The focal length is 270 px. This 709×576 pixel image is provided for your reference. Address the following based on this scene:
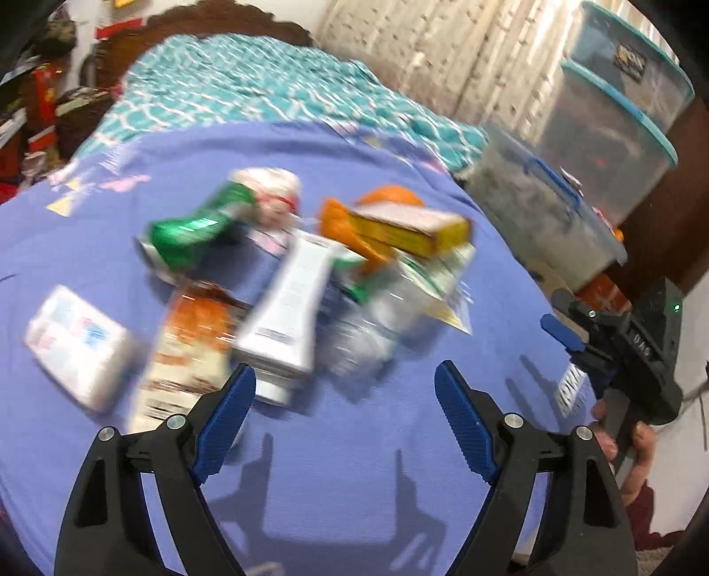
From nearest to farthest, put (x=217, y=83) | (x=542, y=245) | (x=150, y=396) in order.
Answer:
1. (x=150, y=396)
2. (x=542, y=245)
3. (x=217, y=83)

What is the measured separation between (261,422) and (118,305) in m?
0.156

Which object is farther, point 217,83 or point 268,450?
point 217,83

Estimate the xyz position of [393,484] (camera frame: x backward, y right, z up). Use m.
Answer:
(-0.160, 0.033, -0.133)

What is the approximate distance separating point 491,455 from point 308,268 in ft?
0.535

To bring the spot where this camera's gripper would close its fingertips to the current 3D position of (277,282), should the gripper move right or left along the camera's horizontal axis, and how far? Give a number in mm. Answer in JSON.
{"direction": "left", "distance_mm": 46}

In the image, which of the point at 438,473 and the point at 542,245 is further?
the point at 542,245

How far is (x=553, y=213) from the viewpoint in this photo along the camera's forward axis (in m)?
0.463

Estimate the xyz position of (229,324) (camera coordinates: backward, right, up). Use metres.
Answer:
(-0.182, -0.084, -0.019)

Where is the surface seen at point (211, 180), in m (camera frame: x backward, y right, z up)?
(-0.309, -0.184, 0.159)

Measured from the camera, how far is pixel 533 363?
0.278 m

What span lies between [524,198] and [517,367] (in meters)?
0.457

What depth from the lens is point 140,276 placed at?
0.634 ft

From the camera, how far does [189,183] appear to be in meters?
0.294

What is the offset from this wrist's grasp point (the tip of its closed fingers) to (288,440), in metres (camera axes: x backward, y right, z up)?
(-0.030, -0.039, -0.060)

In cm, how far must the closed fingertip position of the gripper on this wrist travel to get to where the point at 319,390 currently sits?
7.0

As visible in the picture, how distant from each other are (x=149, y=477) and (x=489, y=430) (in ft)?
0.621

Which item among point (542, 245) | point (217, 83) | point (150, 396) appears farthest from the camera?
point (217, 83)

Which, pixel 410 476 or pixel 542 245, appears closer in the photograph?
pixel 410 476

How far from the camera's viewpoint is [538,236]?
1.690 feet

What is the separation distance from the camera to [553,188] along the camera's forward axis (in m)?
0.429

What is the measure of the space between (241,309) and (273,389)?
0.230 ft

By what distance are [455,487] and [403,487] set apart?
4.8cm

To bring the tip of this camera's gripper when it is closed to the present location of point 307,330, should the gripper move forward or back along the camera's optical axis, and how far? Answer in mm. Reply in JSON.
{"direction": "forward", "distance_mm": 29}

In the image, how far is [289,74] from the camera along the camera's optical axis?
1.099 metres

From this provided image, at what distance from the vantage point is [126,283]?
183 millimetres

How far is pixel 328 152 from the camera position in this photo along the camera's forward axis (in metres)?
0.440
